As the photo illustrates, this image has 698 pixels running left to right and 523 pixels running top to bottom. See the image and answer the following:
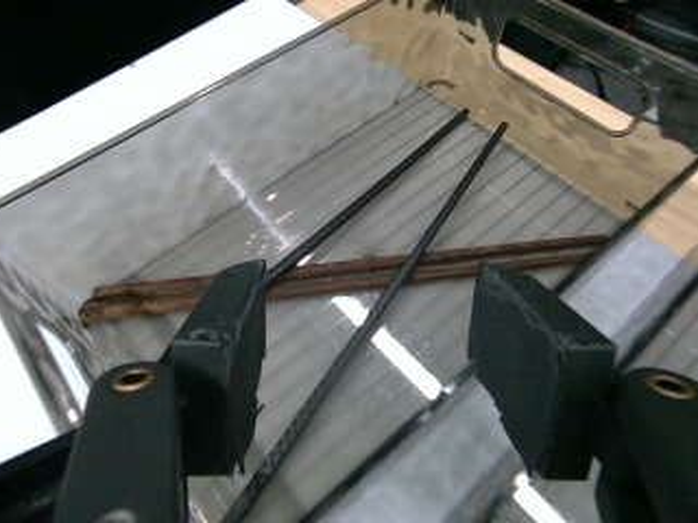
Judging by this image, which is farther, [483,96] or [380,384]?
[483,96]

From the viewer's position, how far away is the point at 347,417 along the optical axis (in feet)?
0.654

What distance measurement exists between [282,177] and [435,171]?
0.085 meters

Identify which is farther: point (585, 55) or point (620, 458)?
point (585, 55)

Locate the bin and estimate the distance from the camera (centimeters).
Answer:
(25, 262), 18.5 centimeters

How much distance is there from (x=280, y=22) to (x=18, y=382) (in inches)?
11.22

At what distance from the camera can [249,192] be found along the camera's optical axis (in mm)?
256

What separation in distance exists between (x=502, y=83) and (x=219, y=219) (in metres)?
0.176

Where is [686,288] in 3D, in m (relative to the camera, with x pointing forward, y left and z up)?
(0.148, -0.101, -0.008)

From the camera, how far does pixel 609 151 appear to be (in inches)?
9.57

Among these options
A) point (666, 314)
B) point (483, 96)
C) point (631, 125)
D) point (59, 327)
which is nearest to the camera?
point (666, 314)

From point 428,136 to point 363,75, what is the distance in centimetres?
5.3

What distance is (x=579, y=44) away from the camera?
225mm

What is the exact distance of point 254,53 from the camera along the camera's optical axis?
0.325 metres

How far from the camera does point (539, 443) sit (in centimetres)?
7.7

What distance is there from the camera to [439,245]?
0.242 m

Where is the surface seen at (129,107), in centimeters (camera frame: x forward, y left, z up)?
(29.9, 14.3, 10.0)

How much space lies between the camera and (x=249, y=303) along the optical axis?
0.083 m
